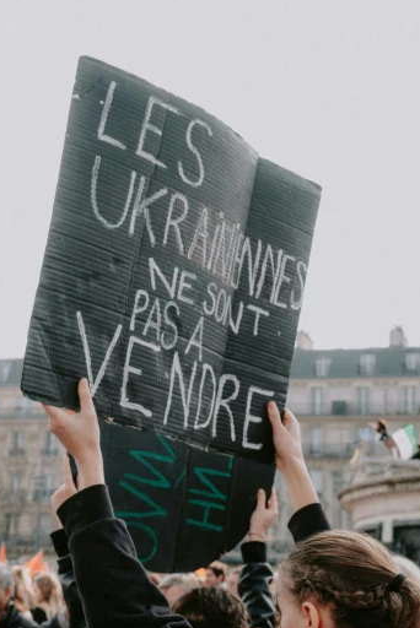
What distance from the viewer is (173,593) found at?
5457 mm

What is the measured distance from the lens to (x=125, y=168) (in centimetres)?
301

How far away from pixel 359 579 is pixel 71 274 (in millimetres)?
1178

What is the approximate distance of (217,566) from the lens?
821cm

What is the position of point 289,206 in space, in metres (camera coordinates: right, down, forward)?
(0.27, -0.37, 3.65)

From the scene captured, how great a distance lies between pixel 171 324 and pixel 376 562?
4.06ft

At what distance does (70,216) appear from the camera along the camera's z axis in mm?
2822

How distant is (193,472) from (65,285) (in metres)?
1.21

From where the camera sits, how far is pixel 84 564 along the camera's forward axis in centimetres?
201

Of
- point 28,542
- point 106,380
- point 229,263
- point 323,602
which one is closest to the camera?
point 323,602

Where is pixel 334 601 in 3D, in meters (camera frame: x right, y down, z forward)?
(0.23, 0.53, 2.00)

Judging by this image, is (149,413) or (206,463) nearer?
(149,413)

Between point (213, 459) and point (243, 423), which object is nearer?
point (243, 423)

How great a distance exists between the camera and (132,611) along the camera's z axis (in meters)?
1.95

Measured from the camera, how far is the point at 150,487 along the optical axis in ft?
12.2

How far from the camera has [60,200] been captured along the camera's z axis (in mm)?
2818

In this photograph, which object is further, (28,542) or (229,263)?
(28,542)

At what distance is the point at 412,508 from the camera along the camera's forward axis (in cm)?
1816

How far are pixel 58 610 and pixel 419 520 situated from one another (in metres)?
11.3

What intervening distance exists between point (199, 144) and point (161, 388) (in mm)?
782

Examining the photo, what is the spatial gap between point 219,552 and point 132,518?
0.33 m

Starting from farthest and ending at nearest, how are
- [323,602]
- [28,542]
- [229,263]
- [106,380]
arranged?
[28,542], [229,263], [106,380], [323,602]

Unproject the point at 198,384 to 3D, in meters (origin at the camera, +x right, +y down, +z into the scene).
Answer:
(-0.04, 0.21, 3.20)
